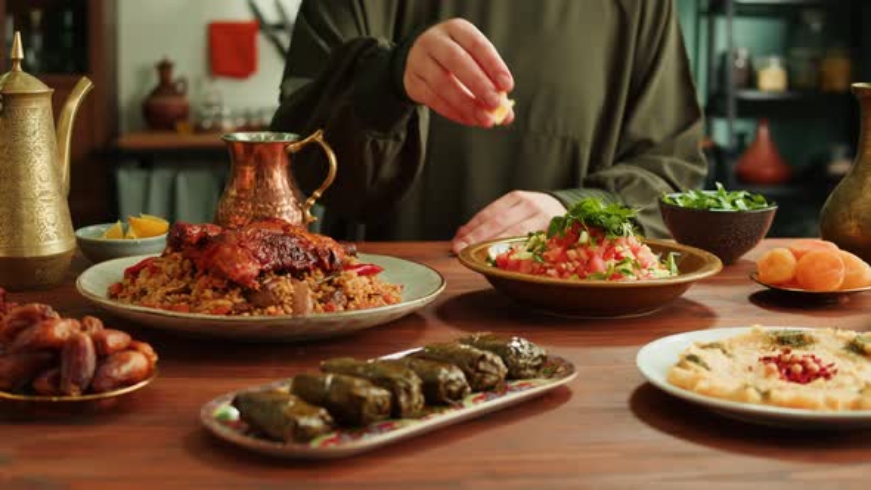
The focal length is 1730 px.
The rice and meat dish at (254, 273): less than 2 feet from camera? Reply YES or NO.
NO
Estimate the real-world distance between the salad bowl at (592, 290) and the copper pitcher at (267, 179). (in feet) Number only.
1.3
Is the spot at pixel (52, 356) nearer to the camera than the roasted chicken piece at (257, 250), or the other way round?
spot at pixel (52, 356)
distance from camera to the rectangular serving plate at (386, 428)? (in feet) Number only.
4.2
what's the real distance the rectangular serving plate at (386, 428) to the rice and meat dish at (254, 273)
(in feet) Number only.
1.0
